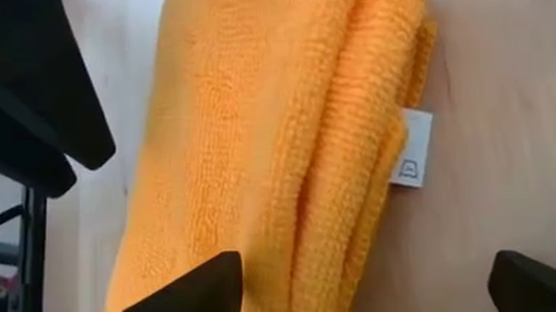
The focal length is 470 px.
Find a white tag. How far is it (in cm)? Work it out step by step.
Location: (413, 166)
Endpoints: (406, 187), (421, 111)
Span in pixels = sqrt((421 - 406)^2 + (187 - 111)^2) = 77 px
Physical span ≈ 1.9 cm
Depth = focal length * physical span / span in pixels = 470 * 1.9 / 77 = 11.6 cm
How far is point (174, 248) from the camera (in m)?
0.143
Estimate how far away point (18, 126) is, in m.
0.164
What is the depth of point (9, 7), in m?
0.132
